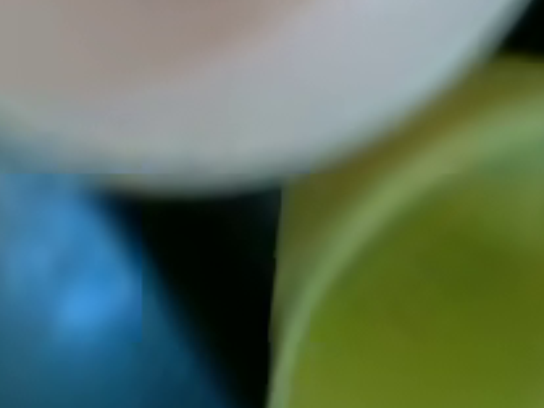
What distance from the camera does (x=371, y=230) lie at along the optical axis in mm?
104

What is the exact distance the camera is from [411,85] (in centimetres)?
10.3

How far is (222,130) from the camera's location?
10.1 centimetres

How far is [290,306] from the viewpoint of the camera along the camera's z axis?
105 millimetres

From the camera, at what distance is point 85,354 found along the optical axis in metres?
0.202

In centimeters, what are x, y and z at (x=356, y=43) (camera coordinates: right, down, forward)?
(1.0, -2.0, 10.6)

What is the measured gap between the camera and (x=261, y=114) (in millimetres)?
102

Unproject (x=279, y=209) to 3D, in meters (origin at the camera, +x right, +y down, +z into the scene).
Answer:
(0.001, 0.001, 0.196)

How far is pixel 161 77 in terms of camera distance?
0.338 feet

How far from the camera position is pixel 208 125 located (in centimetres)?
10.1

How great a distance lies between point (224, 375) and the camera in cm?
20.9

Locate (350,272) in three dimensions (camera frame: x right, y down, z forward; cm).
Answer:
(0.9, 0.8, 10.6)
